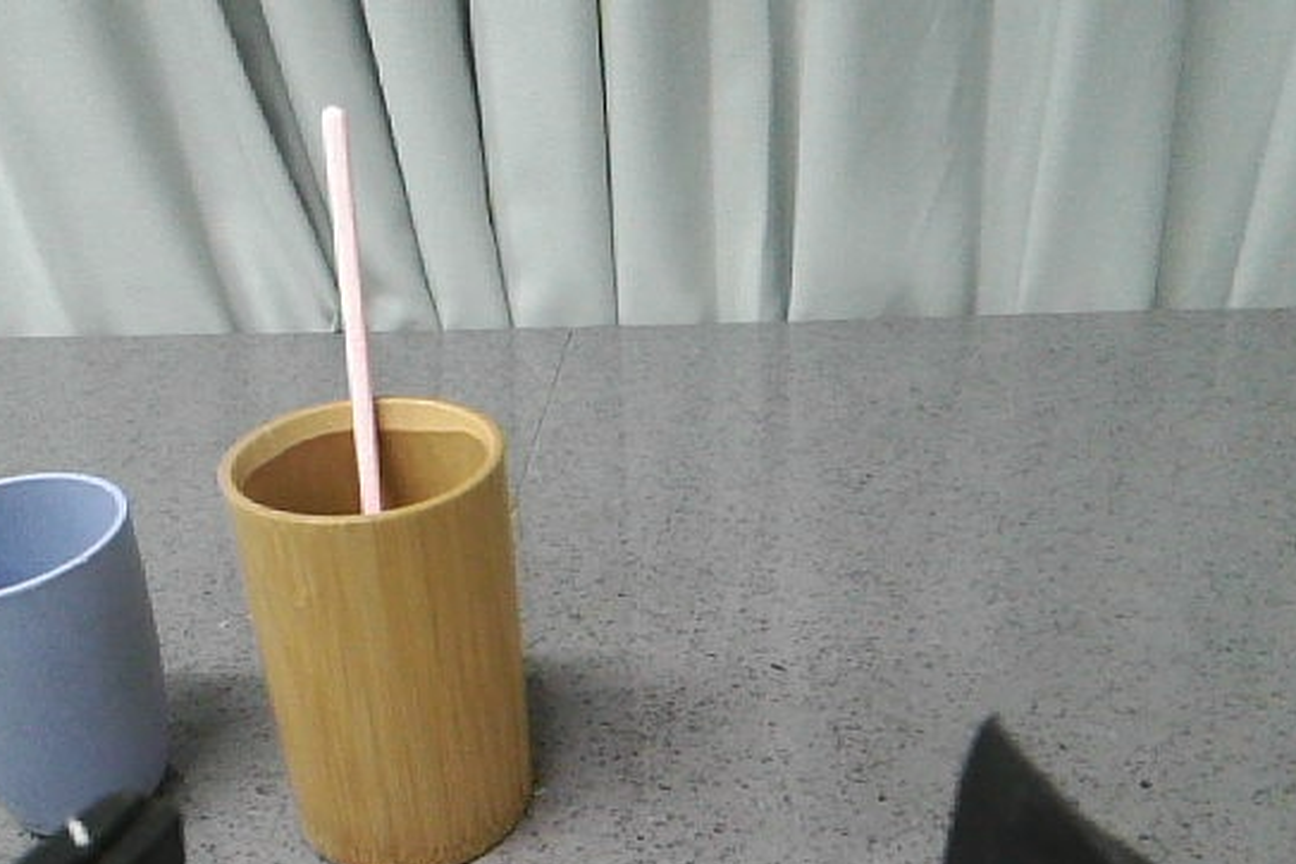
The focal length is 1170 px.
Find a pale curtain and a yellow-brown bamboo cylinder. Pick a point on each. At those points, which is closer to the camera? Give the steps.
Pale curtain: at (853, 144), depth ≈ 68.8 cm
Yellow-brown bamboo cylinder: at (387, 631), depth ≈ 32.2 cm
Compare the depths: 32.2 < 68.8
Closer to the camera: yellow-brown bamboo cylinder
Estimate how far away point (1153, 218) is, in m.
0.69
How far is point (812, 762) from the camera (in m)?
0.40
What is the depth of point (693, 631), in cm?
47.3
